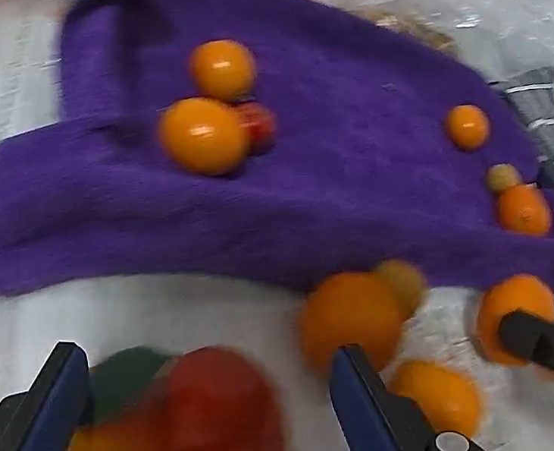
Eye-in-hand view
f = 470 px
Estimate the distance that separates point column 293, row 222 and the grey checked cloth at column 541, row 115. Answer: approx 0.383 m
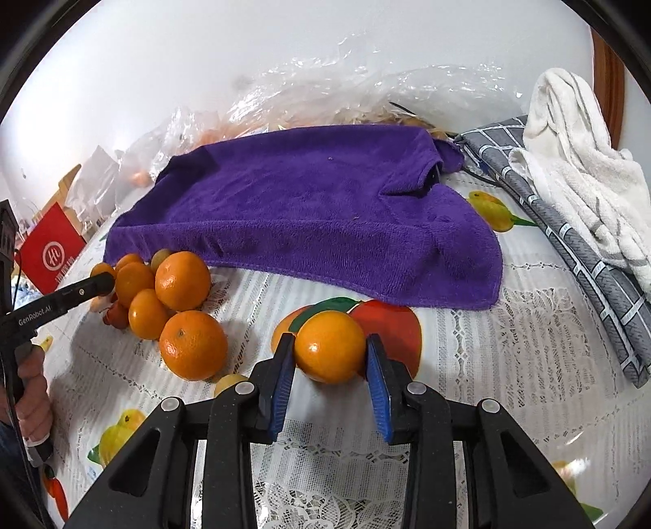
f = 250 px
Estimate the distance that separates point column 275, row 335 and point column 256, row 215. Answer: approx 0.121 m
